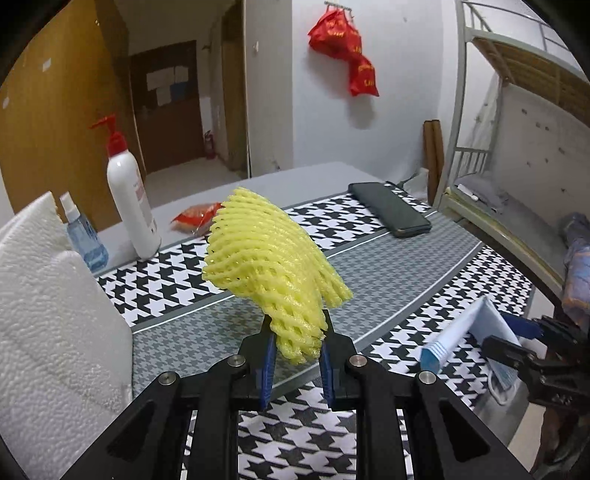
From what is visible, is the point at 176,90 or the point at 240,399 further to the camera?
the point at 176,90

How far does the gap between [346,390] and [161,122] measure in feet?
12.665

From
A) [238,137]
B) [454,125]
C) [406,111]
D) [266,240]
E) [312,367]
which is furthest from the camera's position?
[238,137]

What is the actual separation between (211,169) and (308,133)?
2034mm

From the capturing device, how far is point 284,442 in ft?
0.370

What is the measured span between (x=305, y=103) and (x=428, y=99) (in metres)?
1.303

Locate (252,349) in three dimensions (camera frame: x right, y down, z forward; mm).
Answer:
(-17, 43, 83)

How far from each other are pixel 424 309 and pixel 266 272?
185 mm

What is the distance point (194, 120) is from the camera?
9.841 ft

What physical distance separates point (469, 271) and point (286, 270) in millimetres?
279

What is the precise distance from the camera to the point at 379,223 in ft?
1.085

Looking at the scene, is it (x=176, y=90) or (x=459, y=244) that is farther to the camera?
(x=176, y=90)

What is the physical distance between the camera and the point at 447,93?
1.499 m

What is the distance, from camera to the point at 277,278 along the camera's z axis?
4.09 inches

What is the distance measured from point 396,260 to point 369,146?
1.521m

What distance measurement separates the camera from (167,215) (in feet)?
1.195

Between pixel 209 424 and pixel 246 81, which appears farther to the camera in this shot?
pixel 246 81

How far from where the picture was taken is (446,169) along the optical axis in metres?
1.071

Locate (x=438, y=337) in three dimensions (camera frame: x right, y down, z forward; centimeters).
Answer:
(10.7, 7.0, 13.4)

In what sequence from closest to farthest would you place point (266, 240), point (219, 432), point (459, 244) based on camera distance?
point (219, 432), point (266, 240), point (459, 244)

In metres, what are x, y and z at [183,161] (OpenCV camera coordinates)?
(-1.806, -1.310, 3.275)

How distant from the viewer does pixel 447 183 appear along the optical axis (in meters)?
1.118

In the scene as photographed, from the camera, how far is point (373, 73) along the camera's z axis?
109.9cm
